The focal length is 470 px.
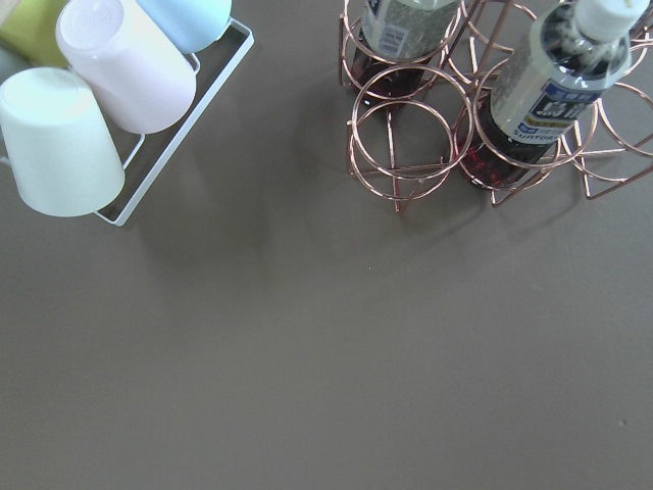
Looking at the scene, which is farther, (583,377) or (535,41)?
(583,377)

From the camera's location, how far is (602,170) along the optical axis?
444mm

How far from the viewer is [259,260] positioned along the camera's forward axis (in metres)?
0.44

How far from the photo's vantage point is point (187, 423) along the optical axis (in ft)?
1.38

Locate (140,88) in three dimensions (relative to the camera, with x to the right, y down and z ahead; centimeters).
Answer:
(-13.2, -11.3, 33.6)

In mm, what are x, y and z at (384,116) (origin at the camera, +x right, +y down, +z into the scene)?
(55, -126, 459)

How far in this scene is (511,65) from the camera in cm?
30.3

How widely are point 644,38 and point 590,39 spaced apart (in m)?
0.28

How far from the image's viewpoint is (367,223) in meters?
0.44

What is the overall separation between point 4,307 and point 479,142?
0.45 meters

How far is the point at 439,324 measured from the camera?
427 millimetres

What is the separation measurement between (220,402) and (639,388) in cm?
36.8

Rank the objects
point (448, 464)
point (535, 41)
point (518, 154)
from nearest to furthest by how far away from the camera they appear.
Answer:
point (535, 41) → point (518, 154) → point (448, 464)

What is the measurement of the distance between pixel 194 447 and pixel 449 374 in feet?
0.77

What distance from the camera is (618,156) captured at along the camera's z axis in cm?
44.6

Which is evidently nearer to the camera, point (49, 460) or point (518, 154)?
point (518, 154)

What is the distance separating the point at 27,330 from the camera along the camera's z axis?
0.44 metres

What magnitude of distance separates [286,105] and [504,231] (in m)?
0.24

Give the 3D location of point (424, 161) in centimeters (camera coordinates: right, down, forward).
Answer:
(9.3, -8.2, 45.1)

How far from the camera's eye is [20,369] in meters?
0.43

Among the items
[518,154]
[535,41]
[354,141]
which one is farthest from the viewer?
[354,141]

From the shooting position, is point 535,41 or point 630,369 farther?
point 630,369

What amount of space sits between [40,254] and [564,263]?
0.49m
